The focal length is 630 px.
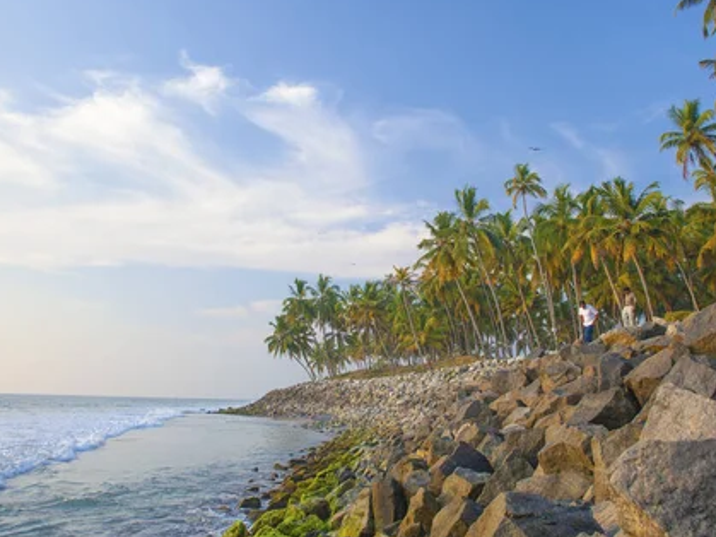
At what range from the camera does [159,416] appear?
2103 inches

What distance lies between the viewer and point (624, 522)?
13.9ft

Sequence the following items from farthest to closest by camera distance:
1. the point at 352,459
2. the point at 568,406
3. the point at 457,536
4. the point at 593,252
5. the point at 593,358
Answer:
the point at 593,252
the point at 352,459
the point at 593,358
the point at 568,406
the point at 457,536

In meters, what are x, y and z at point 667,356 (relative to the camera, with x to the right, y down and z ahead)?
(4.41, 1.25, 8.75)

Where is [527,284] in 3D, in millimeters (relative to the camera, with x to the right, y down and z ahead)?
(15328, 1471, 56002)

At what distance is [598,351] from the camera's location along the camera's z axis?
13415mm

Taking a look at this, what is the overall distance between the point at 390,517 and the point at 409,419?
1735 cm

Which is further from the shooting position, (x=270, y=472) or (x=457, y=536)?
(x=270, y=472)

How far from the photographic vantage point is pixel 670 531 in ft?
12.8

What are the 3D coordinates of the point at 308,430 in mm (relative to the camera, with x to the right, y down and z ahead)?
(-2801, 9248, 36063)

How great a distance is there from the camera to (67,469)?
61.8 ft

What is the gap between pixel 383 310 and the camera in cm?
7067

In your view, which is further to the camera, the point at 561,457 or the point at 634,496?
the point at 561,457

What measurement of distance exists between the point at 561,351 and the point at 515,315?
49.4 metres

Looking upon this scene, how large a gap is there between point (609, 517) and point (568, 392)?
536 centimetres

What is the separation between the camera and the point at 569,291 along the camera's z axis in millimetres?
50883

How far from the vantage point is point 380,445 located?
61.9ft

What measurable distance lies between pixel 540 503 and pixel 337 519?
5.13 meters

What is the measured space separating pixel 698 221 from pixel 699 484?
1646 inches

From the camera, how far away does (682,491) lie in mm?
4019

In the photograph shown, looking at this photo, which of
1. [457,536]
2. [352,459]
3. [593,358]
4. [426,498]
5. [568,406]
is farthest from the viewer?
[352,459]

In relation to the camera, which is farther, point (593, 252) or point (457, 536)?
point (593, 252)

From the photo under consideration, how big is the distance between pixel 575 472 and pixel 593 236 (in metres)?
33.3
